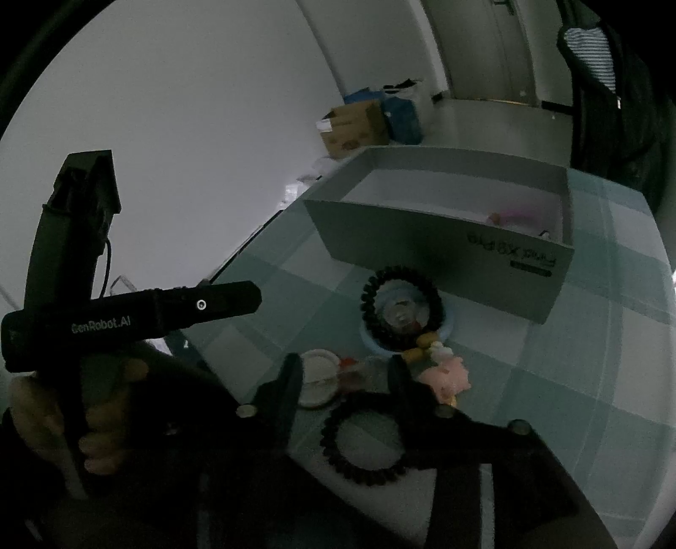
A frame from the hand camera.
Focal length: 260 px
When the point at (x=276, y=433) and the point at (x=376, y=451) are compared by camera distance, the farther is the point at (x=376, y=451).
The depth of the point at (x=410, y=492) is 94 millimeters.
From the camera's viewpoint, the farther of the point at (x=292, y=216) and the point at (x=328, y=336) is the point at (x=292, y=216).
